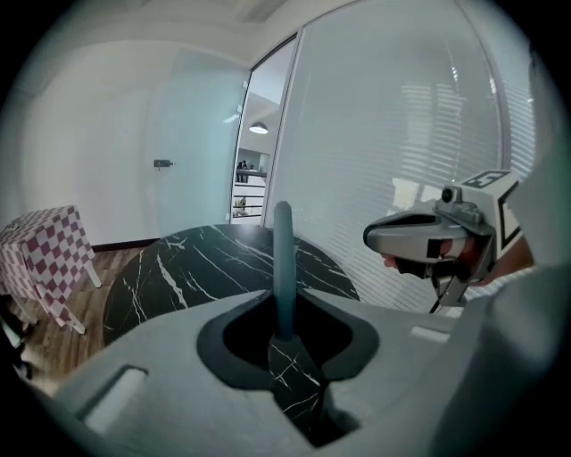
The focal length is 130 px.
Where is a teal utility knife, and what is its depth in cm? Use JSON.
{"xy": [282, 260], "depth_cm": 10.6}
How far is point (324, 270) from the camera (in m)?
0.491
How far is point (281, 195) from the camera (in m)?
0.856
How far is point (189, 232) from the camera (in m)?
0.563
